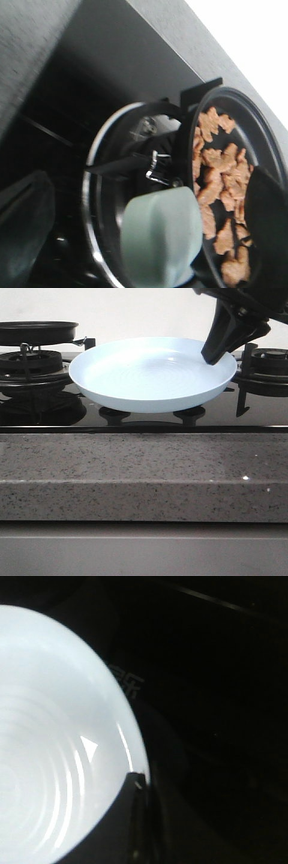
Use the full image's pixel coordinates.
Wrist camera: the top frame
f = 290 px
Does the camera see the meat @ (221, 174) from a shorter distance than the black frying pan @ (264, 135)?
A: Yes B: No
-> A
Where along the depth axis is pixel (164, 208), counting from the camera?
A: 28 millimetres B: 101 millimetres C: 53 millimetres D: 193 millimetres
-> B
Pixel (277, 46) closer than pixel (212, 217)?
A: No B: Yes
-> A
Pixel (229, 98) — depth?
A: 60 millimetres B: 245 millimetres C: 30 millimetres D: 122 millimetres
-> B
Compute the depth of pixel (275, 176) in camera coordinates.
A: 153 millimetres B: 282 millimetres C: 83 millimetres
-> B
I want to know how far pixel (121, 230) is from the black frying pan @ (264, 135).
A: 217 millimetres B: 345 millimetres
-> A
